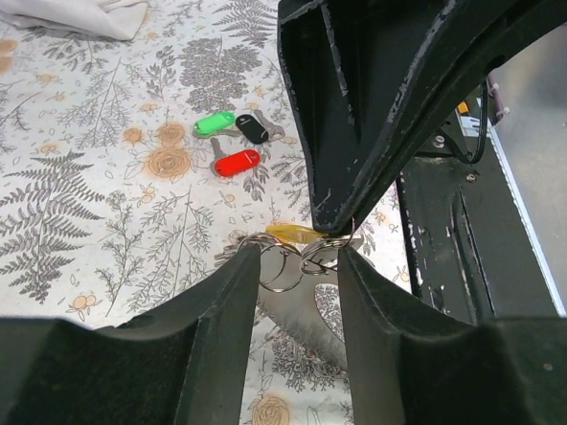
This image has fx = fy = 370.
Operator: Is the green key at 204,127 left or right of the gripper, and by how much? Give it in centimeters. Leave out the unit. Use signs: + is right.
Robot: -10.4
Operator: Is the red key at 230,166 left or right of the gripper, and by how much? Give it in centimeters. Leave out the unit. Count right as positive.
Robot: -7.1
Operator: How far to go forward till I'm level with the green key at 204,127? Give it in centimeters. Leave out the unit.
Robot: 23.8
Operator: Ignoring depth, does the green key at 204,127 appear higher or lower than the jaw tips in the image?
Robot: higher
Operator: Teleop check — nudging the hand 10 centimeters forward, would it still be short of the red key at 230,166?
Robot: yes
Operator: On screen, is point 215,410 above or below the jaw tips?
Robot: below
